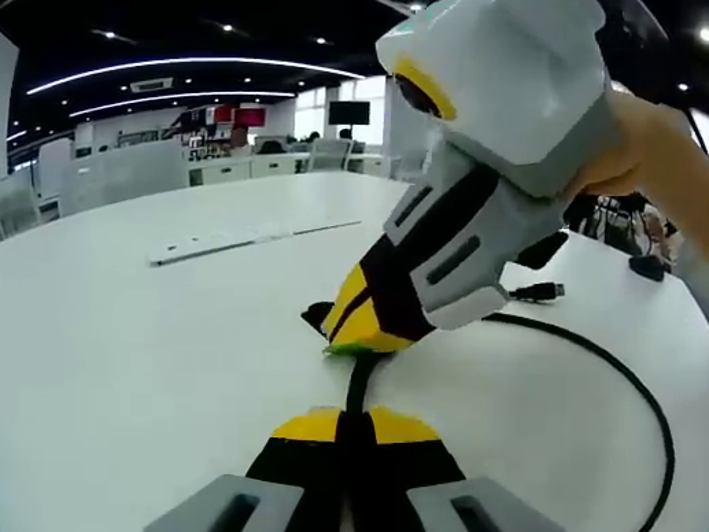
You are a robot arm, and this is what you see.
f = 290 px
Between the spot at (184, 455) and the spot at (224, 376), the one that lies farther from the camera is the spot at (224, 376).
Between the spot at (495, 243) and the spot at (215, 195), the greater distance from the camera belongs to the spot at (215, 195).
From the viewpoint of this photo, the spot at (506, 167) is 3.1 in away.
The distance from the camera to the spot at (582, 348) exceeds that to the spot at (509, 231) by 2.9 in.
The real-world distance between the spot at (224, 376) and the spot at (495, 243) is approximately 5.8 in.
The Euclidean distance from the spot at (582, 348) to the spot at (509, 231) measures 6.3 in.
